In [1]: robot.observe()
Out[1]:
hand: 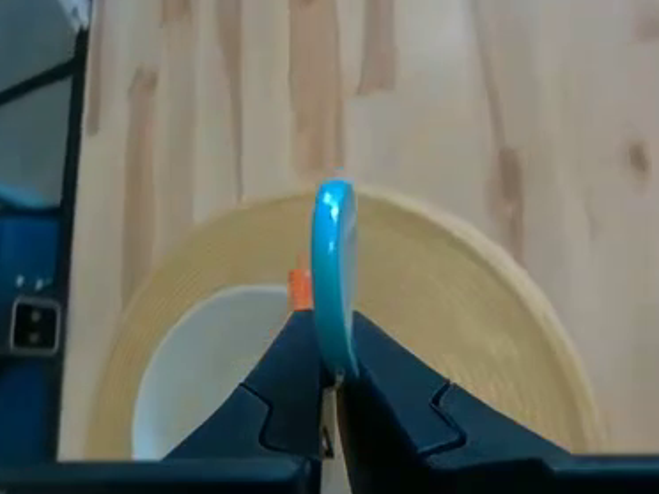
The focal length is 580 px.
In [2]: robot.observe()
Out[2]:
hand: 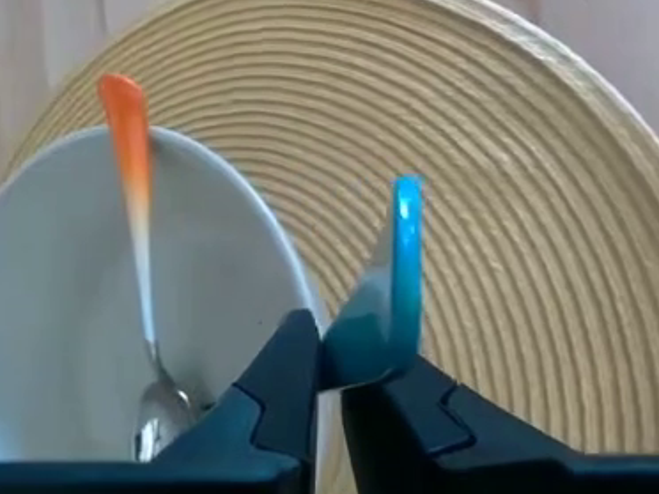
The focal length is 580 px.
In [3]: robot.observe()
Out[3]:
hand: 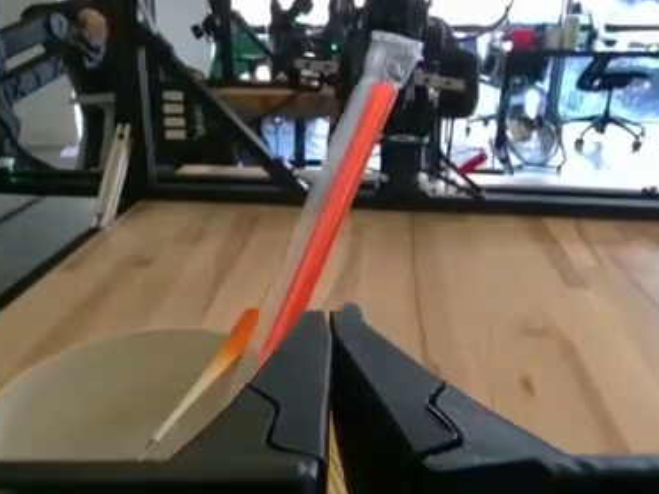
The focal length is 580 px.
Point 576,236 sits 69.1 centimetres from the camera.
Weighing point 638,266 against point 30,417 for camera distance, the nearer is point 30,417.
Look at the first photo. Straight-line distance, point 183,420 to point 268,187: 17.6 centimetres.
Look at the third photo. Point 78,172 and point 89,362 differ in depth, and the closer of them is point 89,362.
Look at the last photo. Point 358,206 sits 77.2 centimetres from the camera.
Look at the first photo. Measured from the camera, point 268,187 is 43.0 centimetres away.
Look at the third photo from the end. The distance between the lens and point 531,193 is 34.7 centimetres.
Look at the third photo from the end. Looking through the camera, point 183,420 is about 37.1 centimetres away.
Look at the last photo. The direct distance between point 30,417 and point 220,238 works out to 38.7 centimetres.
